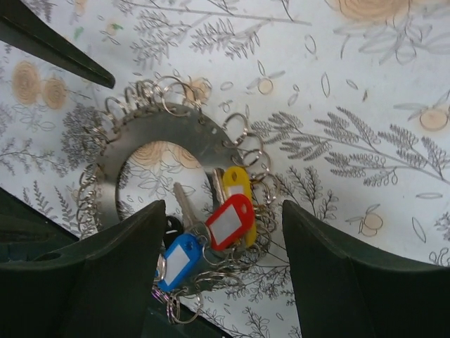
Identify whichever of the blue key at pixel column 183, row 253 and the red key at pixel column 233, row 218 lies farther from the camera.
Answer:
The blue key.
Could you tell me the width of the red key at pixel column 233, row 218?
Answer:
Something like 23 millimetres.
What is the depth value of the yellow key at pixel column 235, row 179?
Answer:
The depth is 168 millimetres.
